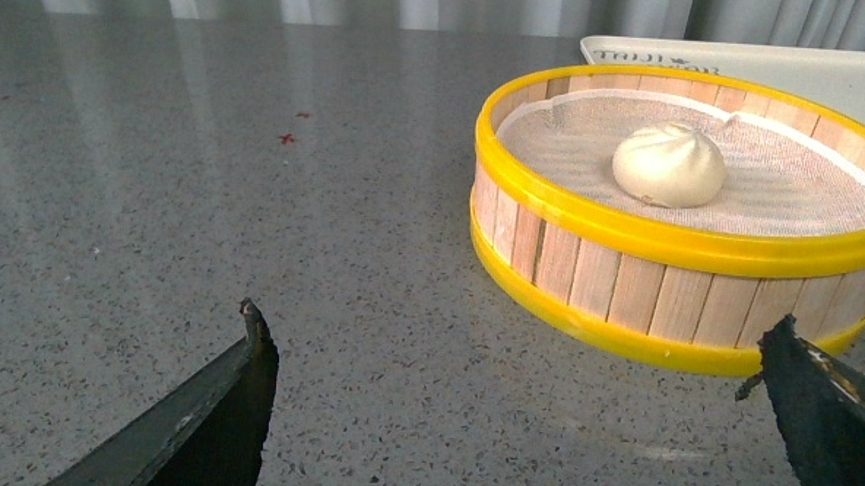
Q1. Would a 0.3 m advance of the TCP along its approach vector fall short of the cream-white bun? Return a boolean.
A1. false

Q2. Quick one: lateral offset from the jaws to the cream-white bun? Tell me briefly.
A2. My estimate is 0.098 m right.

